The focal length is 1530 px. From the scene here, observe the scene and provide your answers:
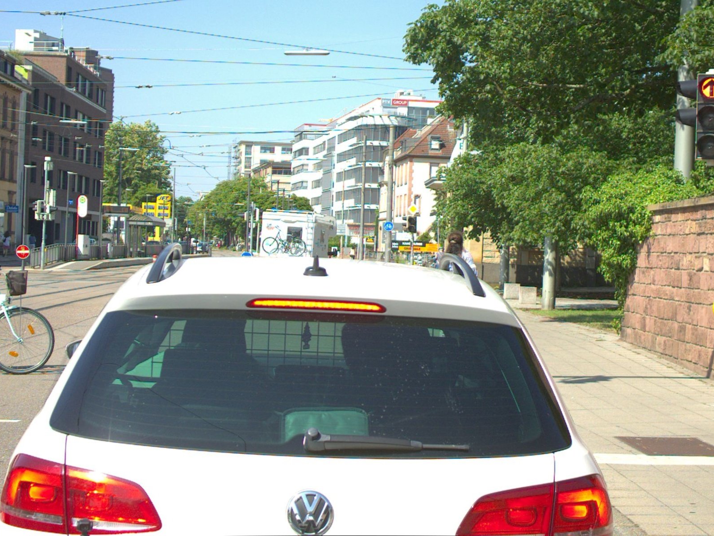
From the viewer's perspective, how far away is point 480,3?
26.1 metres

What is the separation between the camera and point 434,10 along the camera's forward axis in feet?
91.7

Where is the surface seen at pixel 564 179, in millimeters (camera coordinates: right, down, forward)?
(5509, -2325, 40547)

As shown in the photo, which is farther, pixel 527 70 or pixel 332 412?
pixel 527 70

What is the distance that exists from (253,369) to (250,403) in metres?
0.16

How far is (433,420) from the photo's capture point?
3.73 meters

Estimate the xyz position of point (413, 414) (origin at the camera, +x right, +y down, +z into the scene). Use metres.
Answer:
(0.14, 0.37, 3.86)

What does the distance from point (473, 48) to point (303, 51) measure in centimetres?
3053

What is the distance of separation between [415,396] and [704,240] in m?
15.7

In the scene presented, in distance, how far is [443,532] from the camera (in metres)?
3.63

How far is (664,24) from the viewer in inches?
1023

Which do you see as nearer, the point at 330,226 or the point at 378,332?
the point at 378,332

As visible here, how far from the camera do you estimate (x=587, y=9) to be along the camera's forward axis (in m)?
23.8

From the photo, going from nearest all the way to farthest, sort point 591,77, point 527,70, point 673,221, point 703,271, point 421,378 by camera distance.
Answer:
point 421,378 < point 703,271 < point 673,221 < point 527,70 < point 591,77

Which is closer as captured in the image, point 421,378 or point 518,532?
point 518,532

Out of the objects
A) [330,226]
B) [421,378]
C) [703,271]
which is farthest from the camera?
[330,226]

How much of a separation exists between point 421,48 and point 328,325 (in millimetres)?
24220

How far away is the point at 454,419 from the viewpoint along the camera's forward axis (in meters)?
3.70

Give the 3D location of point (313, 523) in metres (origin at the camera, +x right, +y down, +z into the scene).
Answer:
(-0.10, 0.59, 3.56)

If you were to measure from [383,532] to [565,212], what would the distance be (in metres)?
36.4

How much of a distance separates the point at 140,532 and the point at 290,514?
0.36 m

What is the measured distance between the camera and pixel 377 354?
12.9ft

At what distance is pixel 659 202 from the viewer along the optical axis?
21411 mm
